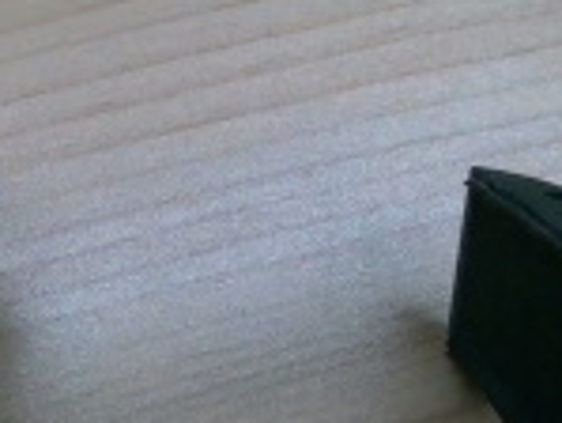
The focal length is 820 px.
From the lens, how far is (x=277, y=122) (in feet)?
0.42

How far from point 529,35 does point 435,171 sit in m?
0.03

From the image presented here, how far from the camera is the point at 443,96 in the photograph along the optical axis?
0.441 feet

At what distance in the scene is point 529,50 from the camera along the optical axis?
0.14m

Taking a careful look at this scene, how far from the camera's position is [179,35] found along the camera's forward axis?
132 mm

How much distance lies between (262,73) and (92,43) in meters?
0.03

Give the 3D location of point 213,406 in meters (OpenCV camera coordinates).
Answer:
(-0.009, 0.025, 0.106)

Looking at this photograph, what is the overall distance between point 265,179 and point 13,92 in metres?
0.04

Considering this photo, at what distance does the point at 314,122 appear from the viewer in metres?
0.13

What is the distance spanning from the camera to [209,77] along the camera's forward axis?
0.424ft

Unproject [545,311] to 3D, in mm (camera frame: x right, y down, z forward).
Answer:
(24, 9, 81)

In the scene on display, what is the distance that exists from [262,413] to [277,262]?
0.83 inches

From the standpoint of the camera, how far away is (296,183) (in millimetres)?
123

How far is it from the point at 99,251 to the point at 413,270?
4.4 cm

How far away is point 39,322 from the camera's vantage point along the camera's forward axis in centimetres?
10.7

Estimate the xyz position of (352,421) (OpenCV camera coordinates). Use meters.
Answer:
(0.008, 0.027, 0.109)

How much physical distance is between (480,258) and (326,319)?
0.03 meters

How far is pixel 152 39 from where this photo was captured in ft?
0.43
